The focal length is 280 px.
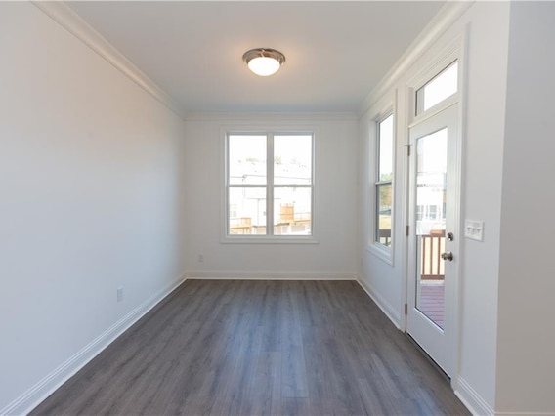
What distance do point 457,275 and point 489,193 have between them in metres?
0.61

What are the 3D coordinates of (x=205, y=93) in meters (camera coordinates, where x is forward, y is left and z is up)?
(3.62, 0.93, 1.50)

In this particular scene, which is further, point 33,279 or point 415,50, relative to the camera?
point 415,50

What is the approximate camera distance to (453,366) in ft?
6.37

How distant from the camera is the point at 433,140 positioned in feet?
7.56

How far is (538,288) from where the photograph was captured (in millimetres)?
1538

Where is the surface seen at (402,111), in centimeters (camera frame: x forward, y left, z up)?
(285, -130, 100)

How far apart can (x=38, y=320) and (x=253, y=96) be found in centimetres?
315

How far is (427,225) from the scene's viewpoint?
2.40 m

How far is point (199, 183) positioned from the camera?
456 centimetres

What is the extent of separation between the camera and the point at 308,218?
463 centimetres

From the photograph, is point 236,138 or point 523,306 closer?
point 523,306

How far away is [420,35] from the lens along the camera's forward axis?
2.25 meters

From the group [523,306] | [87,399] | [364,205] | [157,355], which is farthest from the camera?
[364,205]

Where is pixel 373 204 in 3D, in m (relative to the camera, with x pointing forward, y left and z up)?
(3.87, -1.37, 0.05)

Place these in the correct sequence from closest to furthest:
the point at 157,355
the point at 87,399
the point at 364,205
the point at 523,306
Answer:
1. the point at 523,306
2. the point at 87,399
3. the point at 157,355
4. the point at 364,205

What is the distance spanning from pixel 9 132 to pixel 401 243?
10.5ft

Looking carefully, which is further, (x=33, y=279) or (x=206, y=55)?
(x=206, y=55)

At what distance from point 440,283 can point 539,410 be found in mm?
860

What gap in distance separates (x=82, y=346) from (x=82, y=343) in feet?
0.07

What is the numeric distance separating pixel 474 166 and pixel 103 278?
3.07m

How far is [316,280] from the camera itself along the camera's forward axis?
4.48 metres

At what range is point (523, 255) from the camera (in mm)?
1533
